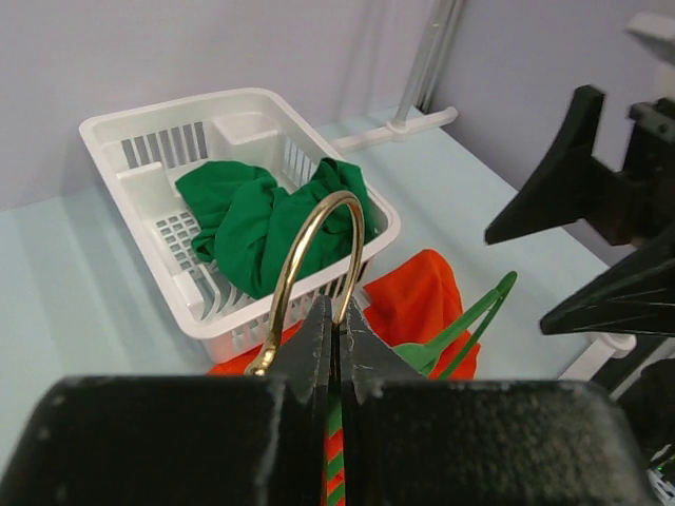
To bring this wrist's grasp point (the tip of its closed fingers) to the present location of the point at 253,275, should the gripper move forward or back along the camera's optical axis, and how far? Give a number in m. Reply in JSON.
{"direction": "forward", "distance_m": 0.380}

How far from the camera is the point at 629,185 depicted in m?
0.263

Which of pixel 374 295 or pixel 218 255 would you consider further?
pixel 374 295

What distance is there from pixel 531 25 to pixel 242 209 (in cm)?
66.5

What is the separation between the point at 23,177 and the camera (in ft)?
2.085

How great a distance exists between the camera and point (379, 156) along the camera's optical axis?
88.8cm

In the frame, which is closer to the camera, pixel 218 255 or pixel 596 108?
pixel 596 108

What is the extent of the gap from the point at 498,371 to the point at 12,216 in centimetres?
79.2

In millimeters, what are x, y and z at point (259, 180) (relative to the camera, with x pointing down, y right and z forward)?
(-113, -122, 618)

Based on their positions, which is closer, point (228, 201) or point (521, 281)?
point (228, 201)

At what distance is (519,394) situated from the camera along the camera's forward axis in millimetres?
34

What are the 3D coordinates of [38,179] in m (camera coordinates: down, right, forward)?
(-0.122, -0.484, 0.652)

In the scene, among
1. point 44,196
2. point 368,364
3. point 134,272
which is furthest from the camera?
point 44,196

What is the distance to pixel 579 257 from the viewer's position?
2.554 feet

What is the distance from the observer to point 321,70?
0.819 meters

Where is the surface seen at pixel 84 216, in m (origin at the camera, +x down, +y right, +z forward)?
(-0.065, -0.422, 0.672)

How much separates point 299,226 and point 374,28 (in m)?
0.518

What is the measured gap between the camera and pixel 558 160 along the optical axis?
0.287m

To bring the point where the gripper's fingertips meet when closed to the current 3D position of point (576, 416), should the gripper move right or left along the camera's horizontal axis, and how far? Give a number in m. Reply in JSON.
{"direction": "right", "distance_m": 0.021}

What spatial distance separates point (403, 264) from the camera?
2.122ft

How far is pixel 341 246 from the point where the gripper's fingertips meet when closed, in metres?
0.466

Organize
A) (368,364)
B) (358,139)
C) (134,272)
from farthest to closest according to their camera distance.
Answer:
(358,139), (134,272), (368,364)

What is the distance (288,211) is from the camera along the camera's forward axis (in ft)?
1.849

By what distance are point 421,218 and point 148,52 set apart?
529 mm

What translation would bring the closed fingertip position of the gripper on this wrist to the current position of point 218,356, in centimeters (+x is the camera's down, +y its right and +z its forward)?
(10.8, -15.1, 36.4)

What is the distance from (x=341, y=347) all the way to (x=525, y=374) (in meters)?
0.596

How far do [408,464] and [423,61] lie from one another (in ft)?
2.891
